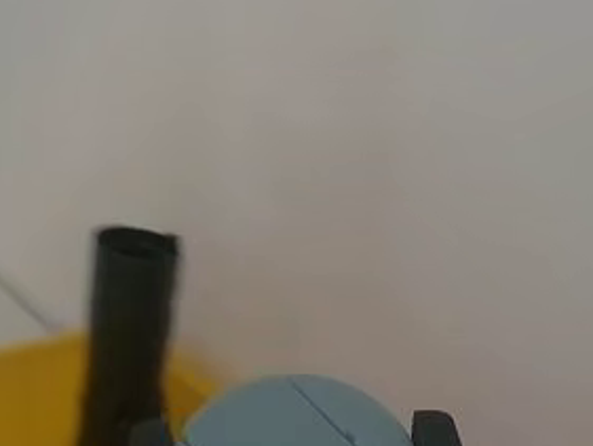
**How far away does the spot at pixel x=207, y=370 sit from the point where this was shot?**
About 52 centimetres from the camera.

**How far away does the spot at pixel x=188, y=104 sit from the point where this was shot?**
About 51 centimetres from the camera.

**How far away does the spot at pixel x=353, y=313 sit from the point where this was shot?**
About 43 centimetres from the camera.

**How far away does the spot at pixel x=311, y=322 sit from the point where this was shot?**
About 45 centimetres from the camera.

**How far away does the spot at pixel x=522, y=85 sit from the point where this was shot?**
About 36 centimetres from the camera.

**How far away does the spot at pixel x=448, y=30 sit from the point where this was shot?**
About 38 centimetres from the camera.

